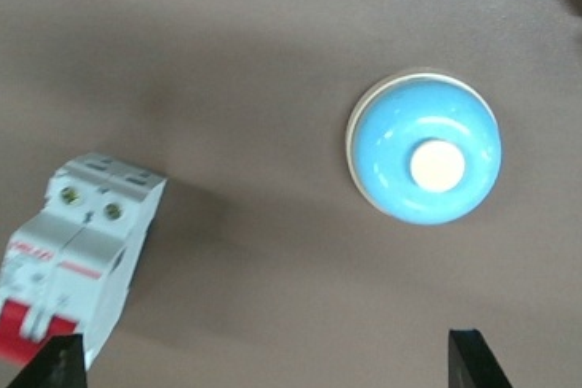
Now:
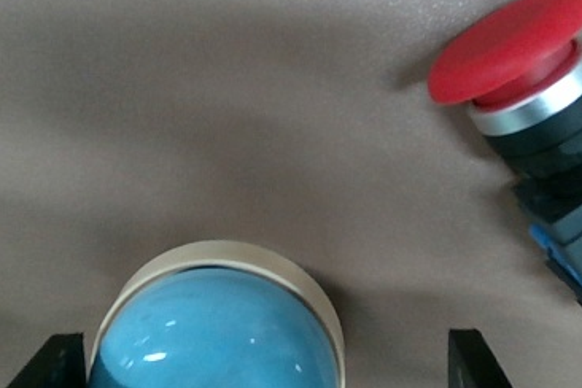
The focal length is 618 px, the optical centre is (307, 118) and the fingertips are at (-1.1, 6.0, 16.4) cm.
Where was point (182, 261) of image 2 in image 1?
[401, 77]
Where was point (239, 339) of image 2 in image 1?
[448, 108]
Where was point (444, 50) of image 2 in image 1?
out of view
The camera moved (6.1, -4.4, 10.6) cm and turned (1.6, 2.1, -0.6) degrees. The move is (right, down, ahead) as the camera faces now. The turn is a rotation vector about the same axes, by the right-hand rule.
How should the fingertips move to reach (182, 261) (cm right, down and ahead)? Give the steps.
Same point in image 1: (401, 77)
Lens distortion: small
Corrected for the turn = (401, 77) rotated by (-1.6, -2.1, 0.6) degrees = (378, 95)
Parallax in x = 378 − 182 = 196 px
Pixels from centre = 378 − 307 = 71 px
Depth = (focal length × move right − pixels from centre × move ahead) / parallax = (618 × 6.1 − 71 × 10.6) / 196 = (3769.8 − 752.6) / 196 = 3017.2 / 196 = 15.4 cm
Right of the camera = (x − centre x) × depth / focal length = (182 − 307) × 15.4 / 618 = -3.1 cm
Down from the camera = (y − centre y) × depth / focal length = (261 − 118) × 15.4 / 618 = 3.6 cm
From the fingertips = (right, down, depth) − fingertips = (-3.1, 3.6, 15.4) − (-1.1, 6.0, 16.4) = (-2.0, -2.4, -1.0) cm
Between the fingers? no
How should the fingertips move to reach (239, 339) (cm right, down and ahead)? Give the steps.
Same point in image 1: (448, 108)
Lens distortion: small
Corrected for the turn = (448, 108) rotated by (-1.6, -2.1, 0.6) degrees = (424, 127)
Parallax in y = 127 − 339 = -212 px
Pixels from centre = 127 − 118 = 9 px
Depth = (focal length × move down − pixels from centre × move ahead) / parallax = (618 × (-4.4) − 9 × 10.6) / (-212) = (-2719.2 − 95.4) / (-212) = -2814.6 / (-212) = 13.3 cm
Right of the camera = (x − centre x) × depth / focal length = (239 − 307) × 13.3 / 618 = -1.5 cm
Down from the camera = (y − centre y) × depth / focal length = (339 − 118) × 13.3 / 618 = 4.8 cm
From the fingertips = (right, down, depth) − fingertips = (-1.5, 4.8, 13.3) − (-1.1, 6.0, 16.4) = (-0.4, -1.2, -3.1) cm
Between the fingers? maybe
